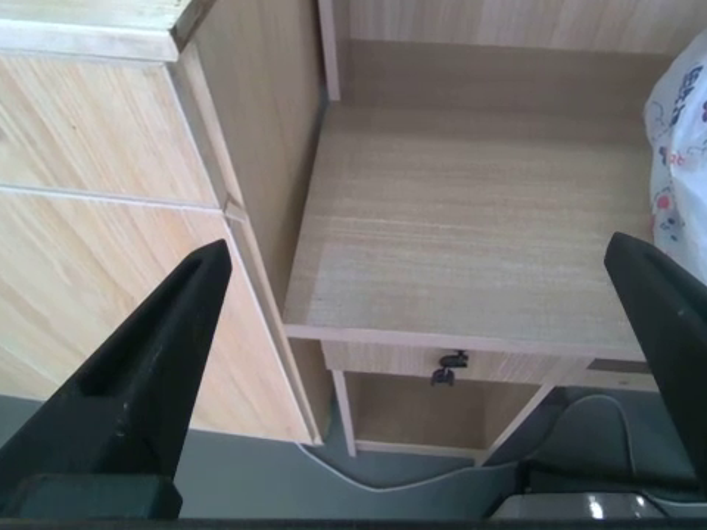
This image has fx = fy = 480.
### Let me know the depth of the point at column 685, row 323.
The depth is 93 millimeters.

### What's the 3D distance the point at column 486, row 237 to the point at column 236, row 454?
Somewhere around 789 millimeters.

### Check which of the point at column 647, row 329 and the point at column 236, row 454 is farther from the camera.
The more distant is the point at column 236, row 454.

